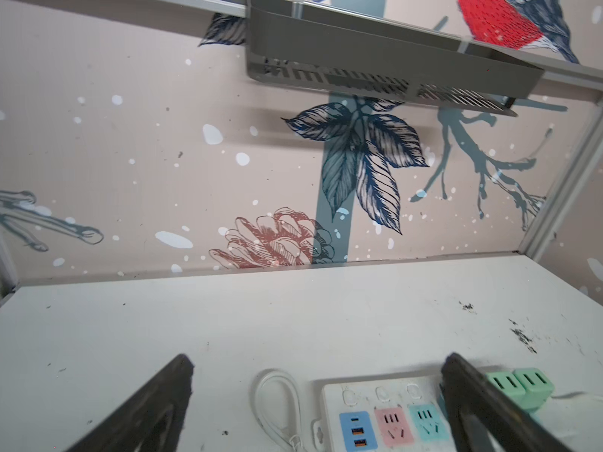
Which of the spot at column 364, row 206 and the spot at column 493, row 403 is the camera farther from? Answer in a sentence. Answer: The spot at column 364, row 206, it's more distant.
Which of the spot at column 473, row 180 and the spot at column 87, row 134 is the camera farther from? Answer in a sentence. Answer: The spot at column 473, row 180 sits farther back.
I want to know how far the spot at column 259, row 286 is from the camera. Use m. Tell me briefly. Answer: Somewhere near 0.486 metres.
I'd like the distance from the camera to the spot at column 565, row 60. Use m. Tell me briefly. Answer: 0.490 metres from the camera.
What depth would a depth sensor at the camera report for the spot at column 409, row 411, in m? Tell me briefly. Answer: About 0.293 metres.
Distance from the spot at column 493, row 403 to the spot at column 473, row 180, in m? Tell me briefly. Answer: Just about 0.658 metres.
distance the spot at column 409, row 411 and the spot at column 565, row 60
Use m. Tell me briefly. Answer: Looks like 0.701 metres.
